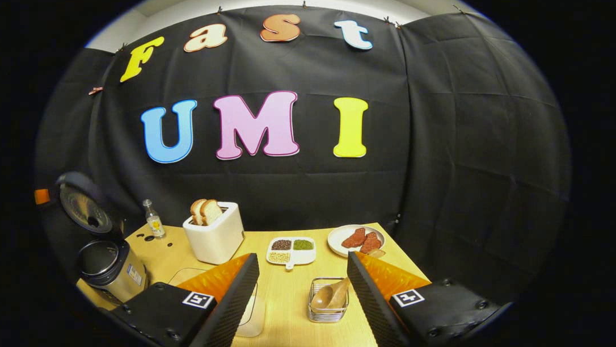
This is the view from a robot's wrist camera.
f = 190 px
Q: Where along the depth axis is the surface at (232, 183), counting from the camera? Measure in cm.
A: 72.0cm
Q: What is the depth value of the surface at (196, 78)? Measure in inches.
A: 23.4in
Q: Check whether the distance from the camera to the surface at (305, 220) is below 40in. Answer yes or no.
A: Yes
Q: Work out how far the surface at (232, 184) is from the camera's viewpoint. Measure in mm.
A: 721mm
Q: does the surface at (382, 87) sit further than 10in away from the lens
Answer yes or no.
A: Yes
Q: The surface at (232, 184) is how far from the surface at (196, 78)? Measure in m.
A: 0.584m
